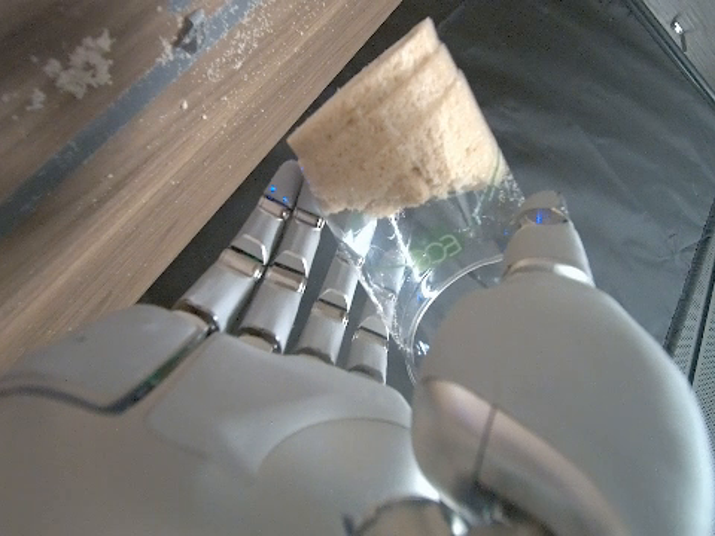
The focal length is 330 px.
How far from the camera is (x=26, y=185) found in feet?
0.45

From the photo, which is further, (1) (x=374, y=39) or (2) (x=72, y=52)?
(1) (x=374, y=39)

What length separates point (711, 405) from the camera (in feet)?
3.87

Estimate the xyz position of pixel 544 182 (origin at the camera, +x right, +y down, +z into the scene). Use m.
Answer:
(0.359, -0.151, 0.649)

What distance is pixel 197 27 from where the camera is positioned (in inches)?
6.72

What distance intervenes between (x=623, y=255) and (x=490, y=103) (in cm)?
40.8

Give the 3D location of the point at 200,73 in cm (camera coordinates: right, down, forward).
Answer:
(-9.4, -10.6, 19.9)

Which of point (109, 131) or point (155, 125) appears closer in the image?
point (109, 131)

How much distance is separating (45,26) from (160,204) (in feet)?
0.57

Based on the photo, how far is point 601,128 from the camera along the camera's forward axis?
722 mm

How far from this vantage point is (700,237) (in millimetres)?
791

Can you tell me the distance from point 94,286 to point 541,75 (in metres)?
0.81

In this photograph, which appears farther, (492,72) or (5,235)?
(492,72)

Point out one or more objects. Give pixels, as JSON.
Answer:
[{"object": "sugar cup", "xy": [393, 149]}]

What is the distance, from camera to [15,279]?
171mm

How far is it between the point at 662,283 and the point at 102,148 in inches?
38.37

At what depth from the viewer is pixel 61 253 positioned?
19.2 centimetres

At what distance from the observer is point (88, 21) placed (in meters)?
0.12
